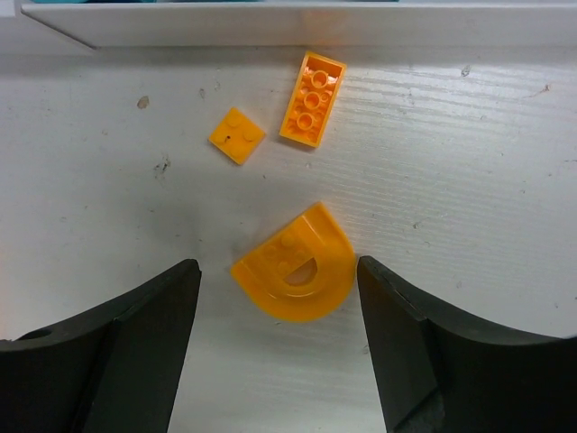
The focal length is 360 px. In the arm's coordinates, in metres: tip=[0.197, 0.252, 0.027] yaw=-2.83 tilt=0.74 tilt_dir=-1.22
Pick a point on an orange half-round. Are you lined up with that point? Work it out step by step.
Orange half-round: at (296, 275)
Going straight down, the gripper lands at: (278, 263)
Gap right in the image ≈ 0.007 m
Gap up in the image ≈ -0.007 m
Image right, in the arm's axes = (cos(yaw), sin(yaw)) = (cos(-2.83), sin(-2.83)) = (-0.952, -0.307)
Image up, in the arm's axes = (-sin(yaw), cos(yaw)) = (0.307, -0.952)
Move = gap right × image right + gap up × image up = 0.007 × (-0.952, -0.307) + (-0.007) × (0.307, -0.952) = (-0.009, 0.005) m
Target = tip + move = (0.197, 0.252) + (-0.009, 0.005) = (0.188, 0.257) m
Distance to move = √((-0.009)² + 0.005²) = 0.010 m
Lined up (within 0.02 m)? 0.010 < 0.02, so yes
